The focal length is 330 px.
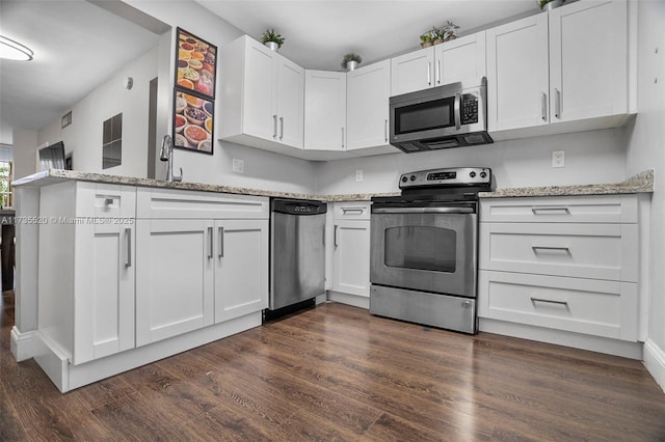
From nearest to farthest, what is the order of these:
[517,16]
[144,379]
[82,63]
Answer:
[144,379]
[517,16]
[82,63]

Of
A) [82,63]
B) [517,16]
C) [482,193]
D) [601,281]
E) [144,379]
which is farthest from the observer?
[82,63]

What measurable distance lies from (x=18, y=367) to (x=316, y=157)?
262 centimetres

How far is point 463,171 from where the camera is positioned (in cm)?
244

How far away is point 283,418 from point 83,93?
537 cm

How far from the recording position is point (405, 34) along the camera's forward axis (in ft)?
9.41

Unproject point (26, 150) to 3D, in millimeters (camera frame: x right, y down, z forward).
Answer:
(-6135, -1406, 6531)

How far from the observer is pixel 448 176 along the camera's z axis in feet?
8.18

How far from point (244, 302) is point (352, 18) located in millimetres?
2366

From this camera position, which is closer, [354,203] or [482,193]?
[482,193]

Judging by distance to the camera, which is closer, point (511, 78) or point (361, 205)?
point (511, 78)

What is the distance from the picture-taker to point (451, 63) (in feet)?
8.05

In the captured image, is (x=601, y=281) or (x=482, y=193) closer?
(x=601, y=281)

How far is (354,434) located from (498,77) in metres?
2.36

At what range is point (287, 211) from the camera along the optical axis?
242 centimetres

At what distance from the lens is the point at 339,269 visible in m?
2.87

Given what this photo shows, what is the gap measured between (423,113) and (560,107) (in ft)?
2.89

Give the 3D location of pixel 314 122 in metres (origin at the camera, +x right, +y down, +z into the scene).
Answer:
(-0.17, -0.90, 2.99)

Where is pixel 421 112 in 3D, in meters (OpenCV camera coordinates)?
(0.69, -0.84, 2.53)

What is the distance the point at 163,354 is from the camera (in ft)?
5.61

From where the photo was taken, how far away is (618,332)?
173 centimetres

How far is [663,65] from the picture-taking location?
1.42 metres

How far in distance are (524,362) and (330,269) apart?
1615 millimetres
